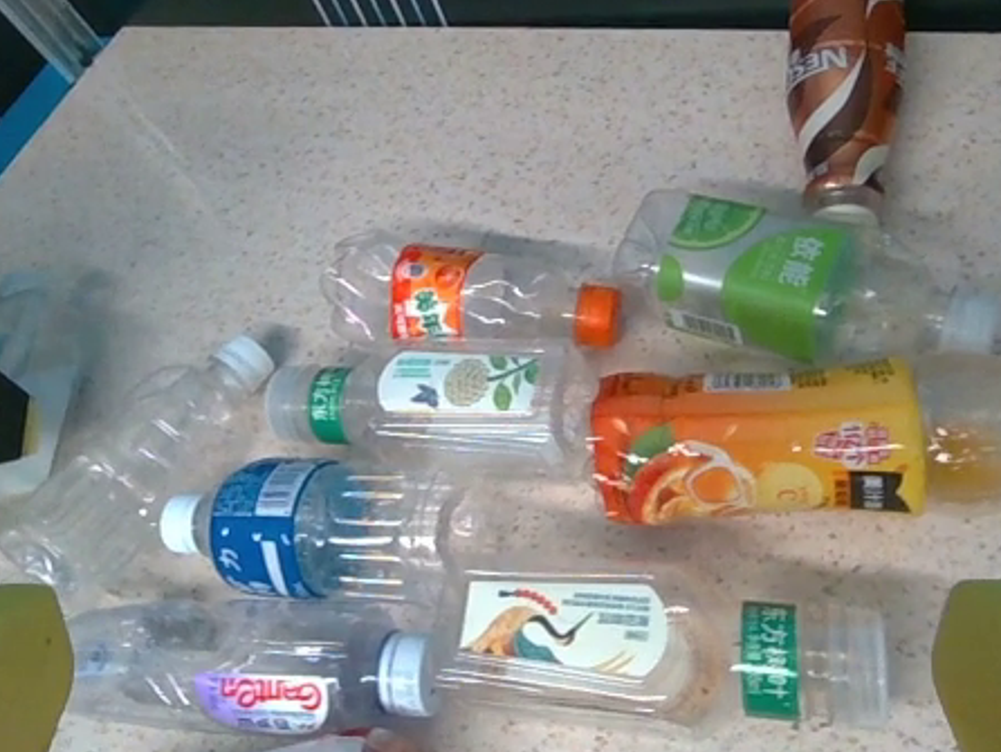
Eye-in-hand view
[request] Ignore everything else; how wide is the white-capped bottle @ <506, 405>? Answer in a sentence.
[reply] The true width of the white-capped bottle @ <506, 405> is 0.049 metres.
